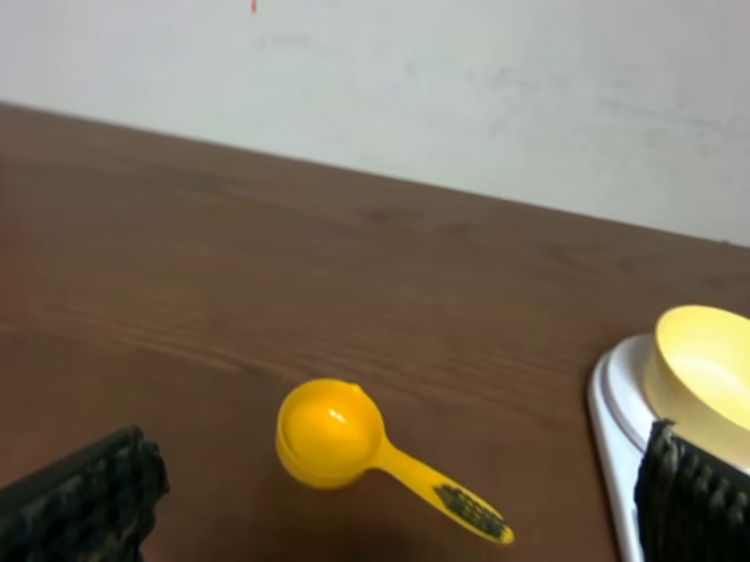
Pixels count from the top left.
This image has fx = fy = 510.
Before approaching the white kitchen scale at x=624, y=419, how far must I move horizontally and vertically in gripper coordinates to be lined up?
15.2 cm right, 16.5 cm down
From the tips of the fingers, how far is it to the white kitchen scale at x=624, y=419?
~29.9 cm
